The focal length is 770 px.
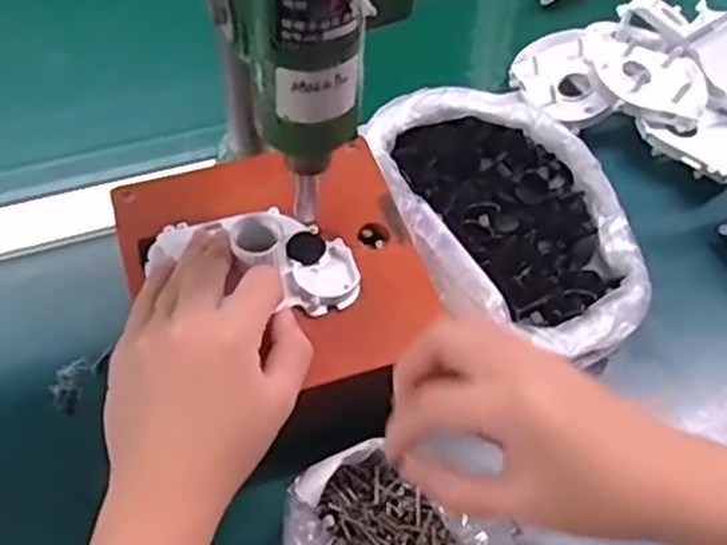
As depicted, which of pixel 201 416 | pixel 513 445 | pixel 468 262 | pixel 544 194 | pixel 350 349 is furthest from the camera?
pixel 544 194

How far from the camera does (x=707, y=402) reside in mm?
445

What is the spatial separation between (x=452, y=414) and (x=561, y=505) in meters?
0.052

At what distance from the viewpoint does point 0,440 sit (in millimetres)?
408

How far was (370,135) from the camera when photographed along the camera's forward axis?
0.480 meters

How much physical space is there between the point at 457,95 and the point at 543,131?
61 mm

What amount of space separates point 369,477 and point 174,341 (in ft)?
0.384

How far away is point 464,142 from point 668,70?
17.6 centimetres

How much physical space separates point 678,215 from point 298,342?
307 millimetres

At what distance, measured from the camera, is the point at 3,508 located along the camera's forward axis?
1.282ft

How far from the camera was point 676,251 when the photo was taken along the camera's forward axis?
503mm

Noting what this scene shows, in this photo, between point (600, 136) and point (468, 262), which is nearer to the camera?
point (468, 262)

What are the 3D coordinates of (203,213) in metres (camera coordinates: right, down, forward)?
(-0.088, -0.033, 0.424)

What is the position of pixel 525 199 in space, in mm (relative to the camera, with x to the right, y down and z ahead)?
(105, -47, 497)

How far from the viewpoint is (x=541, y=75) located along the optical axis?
572mm

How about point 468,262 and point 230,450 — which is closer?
point 230,450

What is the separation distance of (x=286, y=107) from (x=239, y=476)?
0.154 meters

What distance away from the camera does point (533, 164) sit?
502 millimetres

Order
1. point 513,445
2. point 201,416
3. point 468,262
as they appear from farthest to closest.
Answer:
point 468,262, point 201,416, point 513,445

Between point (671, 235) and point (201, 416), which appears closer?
point (201, 416)

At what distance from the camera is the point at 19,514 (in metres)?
0.391

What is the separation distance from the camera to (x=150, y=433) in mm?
318

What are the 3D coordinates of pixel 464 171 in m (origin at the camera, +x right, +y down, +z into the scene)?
(0.067, -0.067, 0.505)
